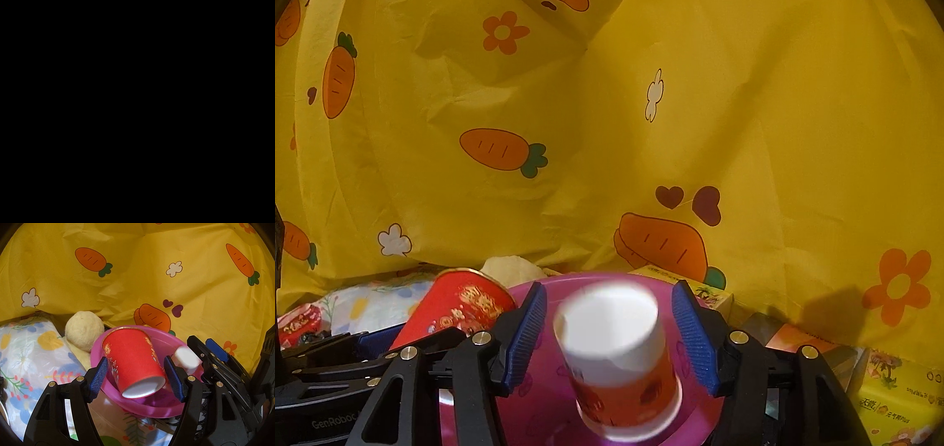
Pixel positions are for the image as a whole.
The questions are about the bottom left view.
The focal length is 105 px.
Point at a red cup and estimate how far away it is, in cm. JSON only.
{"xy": [132, 360], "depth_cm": 10.8}
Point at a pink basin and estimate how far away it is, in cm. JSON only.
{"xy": [97, 350], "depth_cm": 17.1}
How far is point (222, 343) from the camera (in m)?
0.279
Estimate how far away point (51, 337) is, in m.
0.216
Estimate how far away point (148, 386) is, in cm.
10.3
